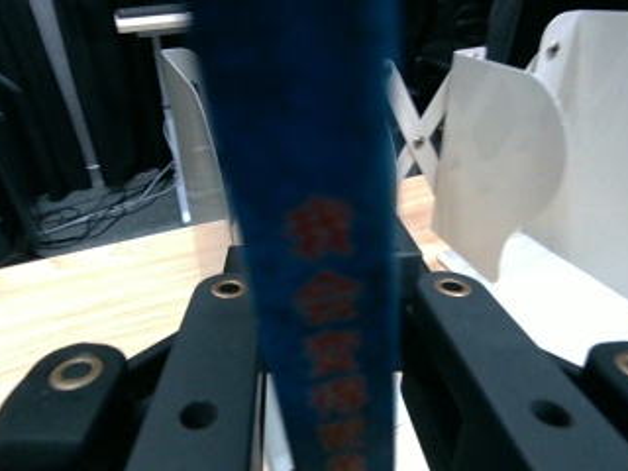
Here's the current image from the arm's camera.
### Could you estimate how far point (577, 106) is from the camera? Tell me briefly.
0.30 metres, roughly.

### Point (132, 81) is how far from point (134, 183)? Tell me briefly.
I'd say 0.49 metres.

### Estimate the camera's range to point (83, 132). Tell me briefly.
I'd say 1.90 metres.

### Which is closer: point (6, 175), point (132, 81)? Tell me briefly.
Pretty sure it's point (6, 175).

### Estimate, in the real 3D scene, the distance from point (83, 132) to point (577, 106). Tell me briefly.
Roughly 2.06 metres in a straight line.

